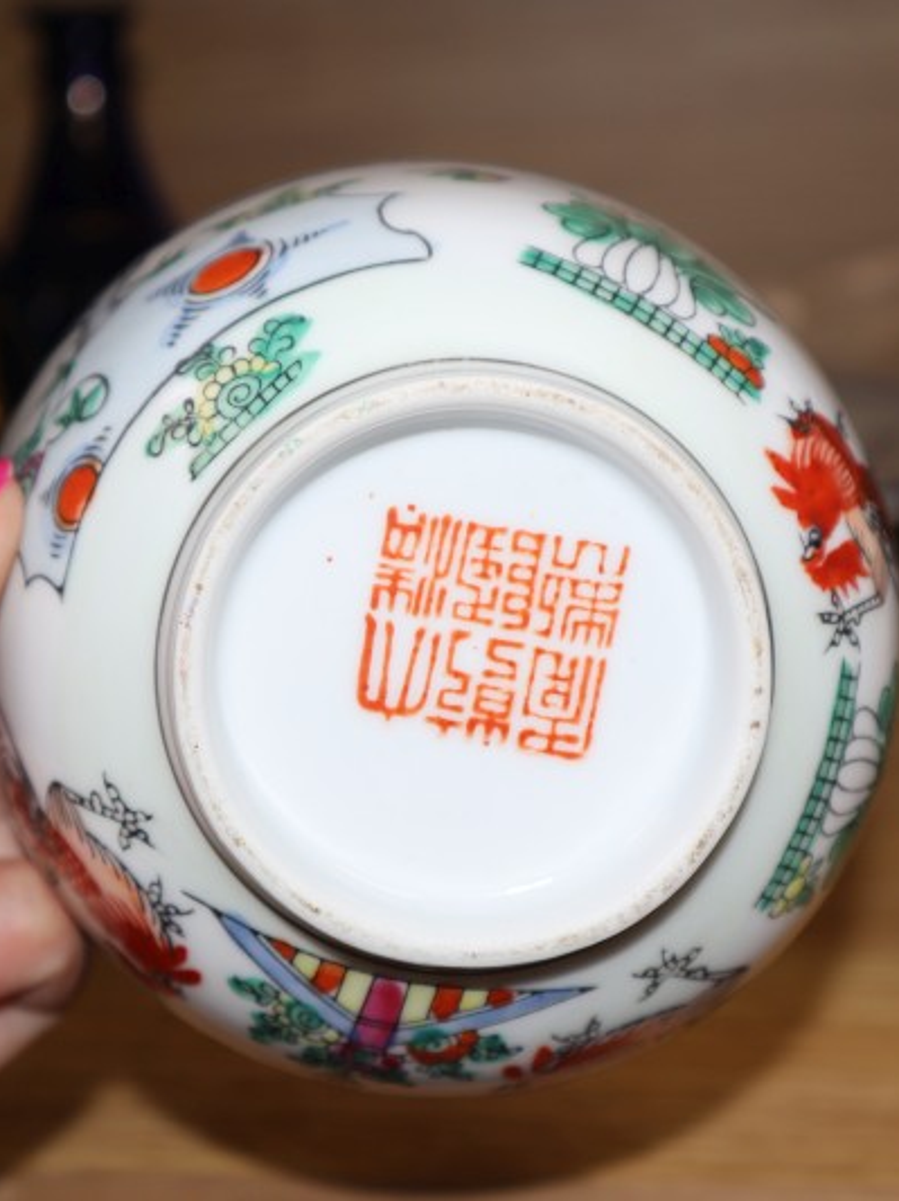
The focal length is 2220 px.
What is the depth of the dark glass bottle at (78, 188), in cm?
49.8
